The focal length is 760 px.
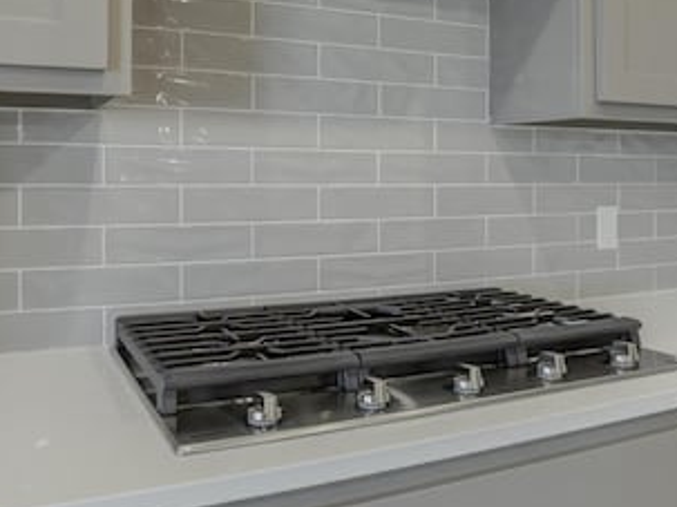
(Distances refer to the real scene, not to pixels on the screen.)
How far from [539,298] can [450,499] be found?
0.90 metres

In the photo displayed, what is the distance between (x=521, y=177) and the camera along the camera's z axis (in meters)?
1.96

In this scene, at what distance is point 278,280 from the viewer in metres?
1.66

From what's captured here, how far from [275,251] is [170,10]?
21.7 inches

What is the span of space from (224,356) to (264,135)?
0.59 metres

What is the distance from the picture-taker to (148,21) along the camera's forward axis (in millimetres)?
1459

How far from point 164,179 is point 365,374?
0.61 m

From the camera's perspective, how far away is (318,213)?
5.55 ft

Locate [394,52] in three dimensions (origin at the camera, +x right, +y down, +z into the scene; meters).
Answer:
(0.13, -0.47, 1.75)

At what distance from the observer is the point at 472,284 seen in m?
1.91

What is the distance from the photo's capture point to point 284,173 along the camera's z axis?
164cm

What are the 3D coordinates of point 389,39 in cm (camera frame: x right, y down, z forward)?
(12, -50, 174)

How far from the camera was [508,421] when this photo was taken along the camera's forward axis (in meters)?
1.11

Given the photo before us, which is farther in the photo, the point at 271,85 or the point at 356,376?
the point at 271,85

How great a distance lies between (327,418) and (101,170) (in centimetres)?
70

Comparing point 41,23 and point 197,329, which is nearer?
point 41,23

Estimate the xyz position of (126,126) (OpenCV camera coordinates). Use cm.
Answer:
(-42, -25, 146)

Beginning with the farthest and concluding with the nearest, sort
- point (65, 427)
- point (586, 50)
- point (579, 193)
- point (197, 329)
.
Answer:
point (579, 193) → point (586, 50) → point (197, 329) → point (65, 427)

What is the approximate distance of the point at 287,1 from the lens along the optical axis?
1599mm

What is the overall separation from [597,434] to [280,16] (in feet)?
3.32

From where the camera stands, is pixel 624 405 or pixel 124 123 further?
pixel 124 123

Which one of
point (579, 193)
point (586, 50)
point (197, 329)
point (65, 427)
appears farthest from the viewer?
point (579, 193)

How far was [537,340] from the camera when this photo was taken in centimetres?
136
